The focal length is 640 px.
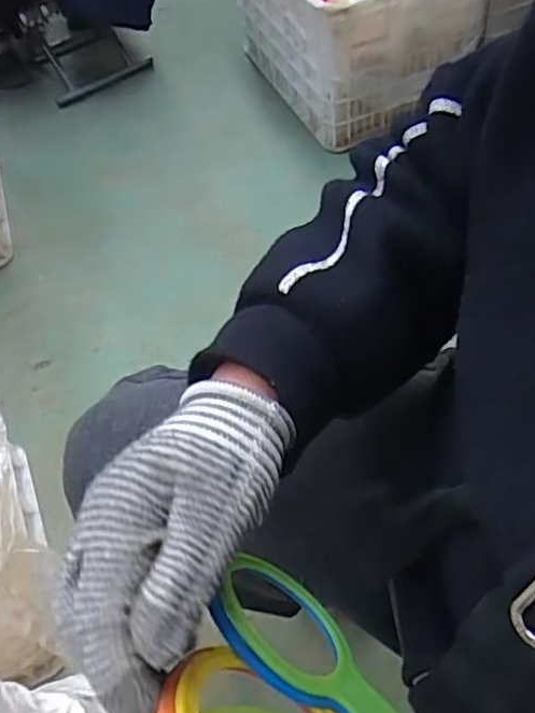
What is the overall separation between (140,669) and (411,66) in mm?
1154

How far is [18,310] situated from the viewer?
1.134 metres

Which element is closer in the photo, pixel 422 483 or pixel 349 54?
pixel 422 483

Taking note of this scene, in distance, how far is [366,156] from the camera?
36.9cm

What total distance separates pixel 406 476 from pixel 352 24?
34.85 inches

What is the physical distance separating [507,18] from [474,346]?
118.9 cm

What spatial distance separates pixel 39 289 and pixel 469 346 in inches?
40.71

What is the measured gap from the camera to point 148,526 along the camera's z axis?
0.232 meters

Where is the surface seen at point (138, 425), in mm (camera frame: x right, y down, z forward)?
(-86, 47, 436)

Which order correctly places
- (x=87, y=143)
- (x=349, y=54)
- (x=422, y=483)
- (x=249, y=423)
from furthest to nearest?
1. (x=87, y=143)
2. (x=349, y=54)
3. (x=422, y=483)
4. (x=249, y=423)

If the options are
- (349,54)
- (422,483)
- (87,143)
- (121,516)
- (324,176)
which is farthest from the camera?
(87,143)

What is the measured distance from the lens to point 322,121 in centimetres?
124.1

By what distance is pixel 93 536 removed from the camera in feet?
0.758

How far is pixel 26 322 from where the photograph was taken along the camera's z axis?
3.661ft

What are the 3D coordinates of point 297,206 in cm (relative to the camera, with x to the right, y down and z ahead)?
(5.7, -27.8, 117.8)

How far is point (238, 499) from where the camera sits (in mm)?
242

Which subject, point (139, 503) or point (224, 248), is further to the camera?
point (224, 248)

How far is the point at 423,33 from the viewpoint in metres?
1.094

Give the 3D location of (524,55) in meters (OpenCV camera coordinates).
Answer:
(0.082, -0.096, 0.198)

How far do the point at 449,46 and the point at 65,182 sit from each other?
2.581 ft

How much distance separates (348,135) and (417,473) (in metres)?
0.951

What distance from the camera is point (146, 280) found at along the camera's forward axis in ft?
3.701

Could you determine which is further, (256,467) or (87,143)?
(87,143)
